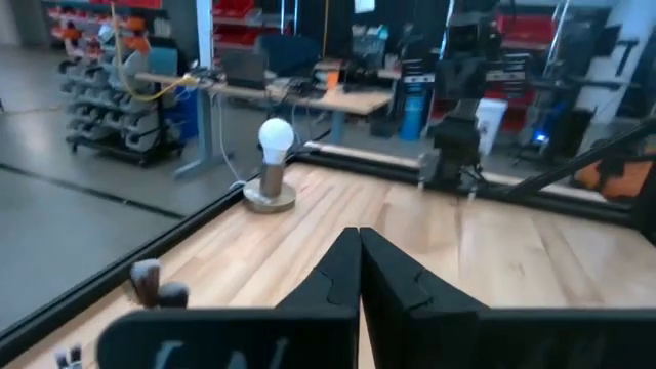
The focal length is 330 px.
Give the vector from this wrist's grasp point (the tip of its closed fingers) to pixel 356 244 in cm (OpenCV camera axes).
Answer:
(-0.3, -0.4, -2.0)

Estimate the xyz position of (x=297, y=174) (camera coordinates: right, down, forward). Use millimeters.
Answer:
(-73, -29, 742)

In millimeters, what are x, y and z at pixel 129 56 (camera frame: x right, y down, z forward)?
(-1488, -968, 2437)

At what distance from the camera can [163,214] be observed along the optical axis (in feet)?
7.123

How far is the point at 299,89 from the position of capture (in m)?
2.121

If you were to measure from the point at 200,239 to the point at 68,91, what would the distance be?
10.611 ft

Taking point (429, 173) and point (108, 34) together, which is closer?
point (429, 173)

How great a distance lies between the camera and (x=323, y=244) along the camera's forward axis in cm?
50.3

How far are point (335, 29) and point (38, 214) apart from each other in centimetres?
341.2

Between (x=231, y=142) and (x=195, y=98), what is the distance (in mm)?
583

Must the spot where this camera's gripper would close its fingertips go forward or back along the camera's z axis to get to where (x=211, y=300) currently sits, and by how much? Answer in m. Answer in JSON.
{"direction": "forward", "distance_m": 0.270}

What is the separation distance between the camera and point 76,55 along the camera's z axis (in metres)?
2.764

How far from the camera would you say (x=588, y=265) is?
0.501 meters

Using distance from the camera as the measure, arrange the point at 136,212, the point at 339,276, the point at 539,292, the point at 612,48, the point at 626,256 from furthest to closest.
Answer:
the point at 612,48
the point at 136,212
the point at 626,256
the point at 539,292
the point at 339,276

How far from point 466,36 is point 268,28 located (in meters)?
4.298

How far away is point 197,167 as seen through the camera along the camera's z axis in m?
2.789

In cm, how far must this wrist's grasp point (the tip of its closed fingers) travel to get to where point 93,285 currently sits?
38.6

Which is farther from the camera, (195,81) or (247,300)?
(195,81)

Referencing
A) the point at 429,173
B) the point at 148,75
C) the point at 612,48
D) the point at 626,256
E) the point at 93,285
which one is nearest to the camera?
the point at 93,285

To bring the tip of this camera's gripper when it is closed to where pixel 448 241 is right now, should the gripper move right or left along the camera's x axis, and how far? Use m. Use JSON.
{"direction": "right", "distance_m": 0.179}

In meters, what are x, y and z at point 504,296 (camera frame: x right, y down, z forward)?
(0.223, 0.140, 0.423)

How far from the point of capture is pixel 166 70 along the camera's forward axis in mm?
2425

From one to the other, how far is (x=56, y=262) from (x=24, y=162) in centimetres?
163.8

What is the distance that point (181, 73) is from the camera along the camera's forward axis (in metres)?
2.420

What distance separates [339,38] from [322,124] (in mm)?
1798

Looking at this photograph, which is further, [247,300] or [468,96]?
[468,96]

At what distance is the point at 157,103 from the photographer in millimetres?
2768
